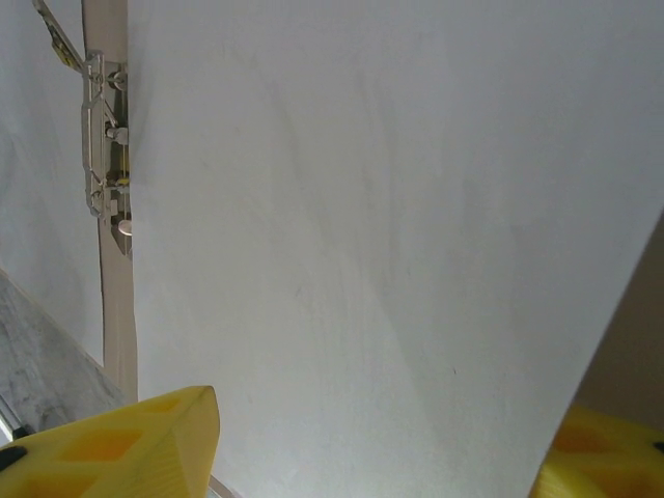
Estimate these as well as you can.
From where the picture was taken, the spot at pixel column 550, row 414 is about 7.3 cm away.
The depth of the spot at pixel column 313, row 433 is 15.9 cm.
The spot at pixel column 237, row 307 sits 17.4 cm from the camera.
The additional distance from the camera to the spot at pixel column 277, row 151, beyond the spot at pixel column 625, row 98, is 6.1 cm.
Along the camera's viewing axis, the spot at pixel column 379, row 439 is 13.9 cm out.
